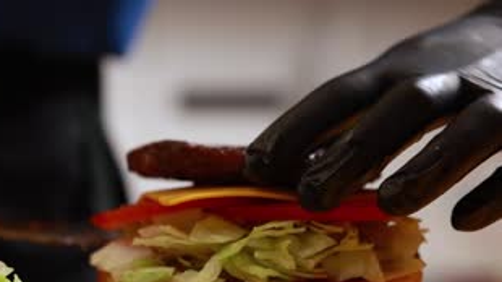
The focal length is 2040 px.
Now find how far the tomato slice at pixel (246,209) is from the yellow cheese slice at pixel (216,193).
1.6 cm

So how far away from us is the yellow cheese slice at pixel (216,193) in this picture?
69.3 cm

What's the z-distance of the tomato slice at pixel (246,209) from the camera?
70.3 cm

